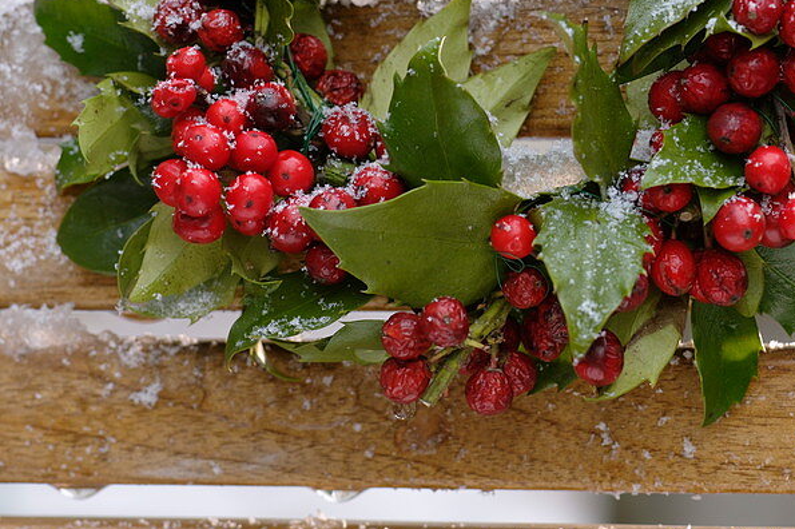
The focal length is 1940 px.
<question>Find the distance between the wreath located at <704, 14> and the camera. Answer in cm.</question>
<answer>Somewhere near 48.8 cm.</answer>
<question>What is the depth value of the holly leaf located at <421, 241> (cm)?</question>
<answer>Roughly 48.1 cm.</answer>
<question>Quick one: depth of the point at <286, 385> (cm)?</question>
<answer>It's roughly 53.8 cm from the lens.</answer>
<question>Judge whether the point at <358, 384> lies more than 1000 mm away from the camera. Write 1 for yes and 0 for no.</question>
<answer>0</answer>
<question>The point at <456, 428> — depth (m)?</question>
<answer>Roughly 0.530 m from the viewpoint.</answer>
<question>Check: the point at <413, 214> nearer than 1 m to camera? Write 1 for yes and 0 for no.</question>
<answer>1</answer>
